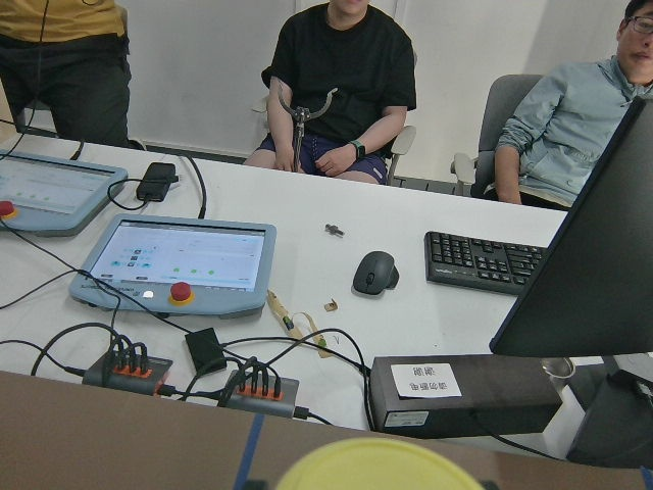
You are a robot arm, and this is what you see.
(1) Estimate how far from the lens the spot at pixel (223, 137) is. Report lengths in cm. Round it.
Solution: about 244 cm
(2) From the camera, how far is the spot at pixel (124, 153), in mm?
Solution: about 1085 mm
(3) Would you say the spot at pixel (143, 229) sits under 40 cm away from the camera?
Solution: nope
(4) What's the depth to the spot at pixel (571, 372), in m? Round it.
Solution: about 0.65 m
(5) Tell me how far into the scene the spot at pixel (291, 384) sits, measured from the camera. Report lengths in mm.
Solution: about 619 mm
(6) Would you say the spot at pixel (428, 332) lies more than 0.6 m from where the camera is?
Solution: yep
